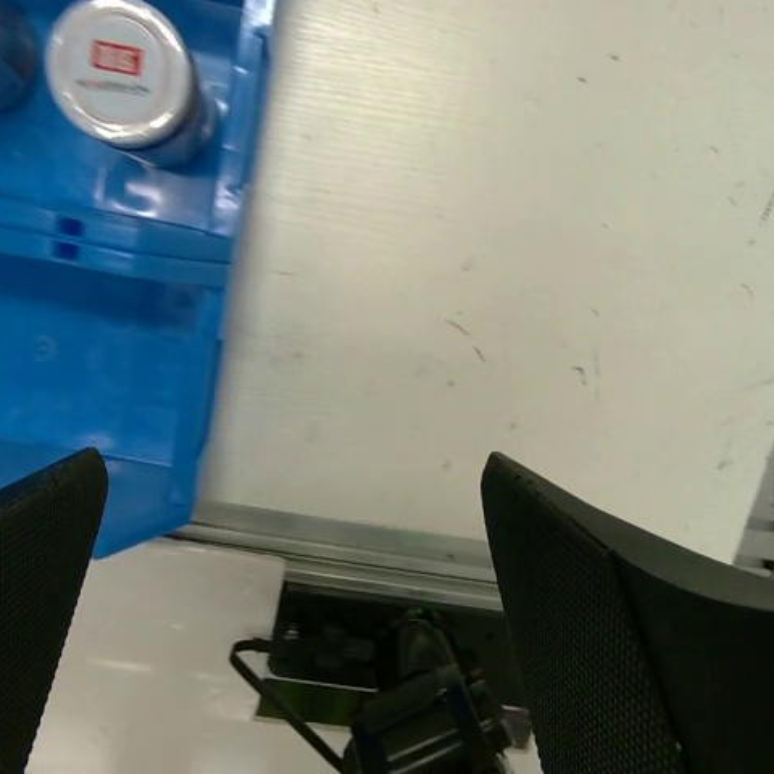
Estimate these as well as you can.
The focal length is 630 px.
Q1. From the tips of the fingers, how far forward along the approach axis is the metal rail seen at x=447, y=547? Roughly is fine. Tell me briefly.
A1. 115 mm along the approach axis.

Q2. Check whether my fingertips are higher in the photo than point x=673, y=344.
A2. No.

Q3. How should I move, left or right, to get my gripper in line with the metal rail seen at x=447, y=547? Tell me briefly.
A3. Hmm, right.

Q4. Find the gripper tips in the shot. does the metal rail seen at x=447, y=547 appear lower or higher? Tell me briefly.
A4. The metal rail seen at x=447, y=547 is lower in the shot.

